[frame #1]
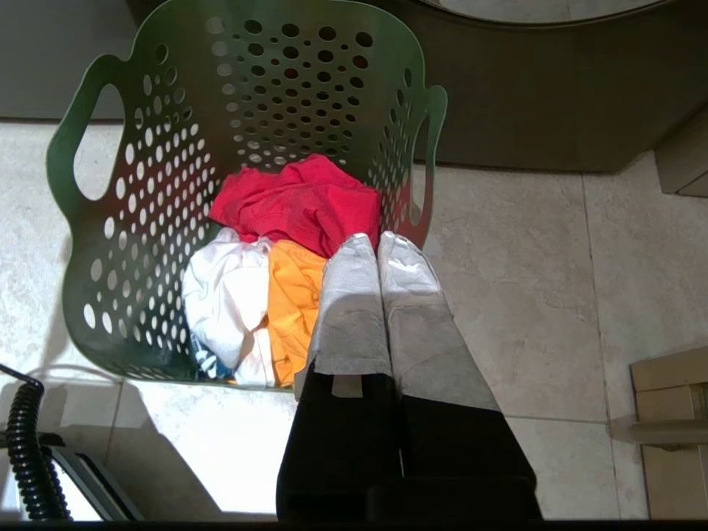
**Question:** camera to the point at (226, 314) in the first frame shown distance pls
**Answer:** 53.5 cm

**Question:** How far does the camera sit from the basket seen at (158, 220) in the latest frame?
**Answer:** 50.4 cm

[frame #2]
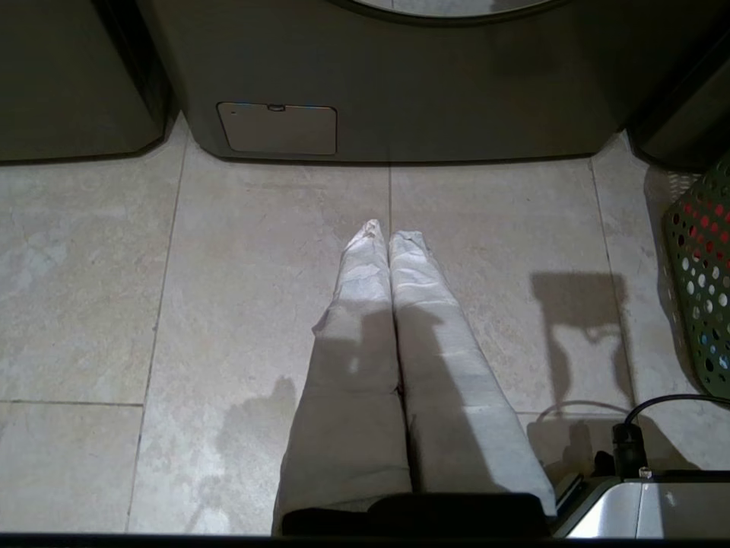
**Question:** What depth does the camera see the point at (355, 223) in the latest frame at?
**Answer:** 77.5 cm

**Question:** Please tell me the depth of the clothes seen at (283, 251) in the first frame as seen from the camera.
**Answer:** 54.8 cm

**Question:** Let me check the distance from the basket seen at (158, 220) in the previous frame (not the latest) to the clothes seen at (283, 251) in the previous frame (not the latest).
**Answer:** 14.1 cm

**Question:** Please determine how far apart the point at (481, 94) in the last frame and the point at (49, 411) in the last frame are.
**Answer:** 70.9 cm

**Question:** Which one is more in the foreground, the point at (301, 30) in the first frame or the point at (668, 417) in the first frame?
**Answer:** The point at (301, 30) in the first frame

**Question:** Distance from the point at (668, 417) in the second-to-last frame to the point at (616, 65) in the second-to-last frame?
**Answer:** 44.3 cm

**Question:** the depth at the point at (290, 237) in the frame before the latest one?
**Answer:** 57.2 cm

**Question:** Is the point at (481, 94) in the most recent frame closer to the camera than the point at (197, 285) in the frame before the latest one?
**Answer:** No

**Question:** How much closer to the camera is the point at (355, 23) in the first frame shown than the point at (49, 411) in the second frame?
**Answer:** 14.8 cm

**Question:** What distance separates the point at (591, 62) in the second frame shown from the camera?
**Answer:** 61.1 cm

